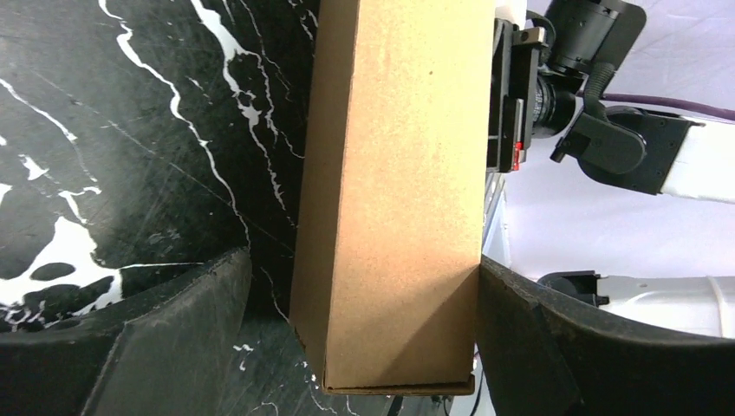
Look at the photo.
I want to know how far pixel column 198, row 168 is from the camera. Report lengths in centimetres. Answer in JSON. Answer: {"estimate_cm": 14.4}
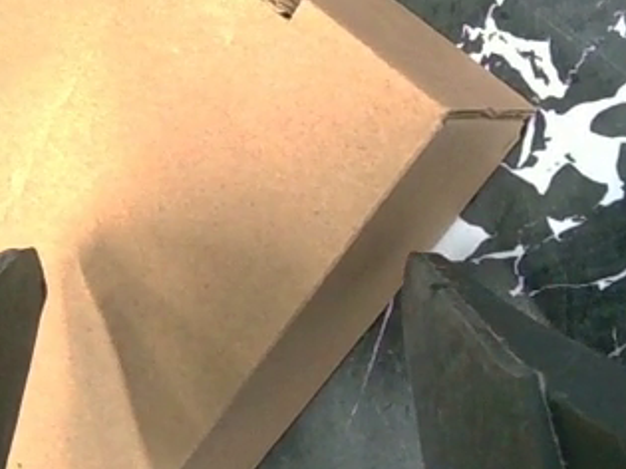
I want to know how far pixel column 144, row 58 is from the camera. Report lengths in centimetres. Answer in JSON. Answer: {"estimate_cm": 14.9}
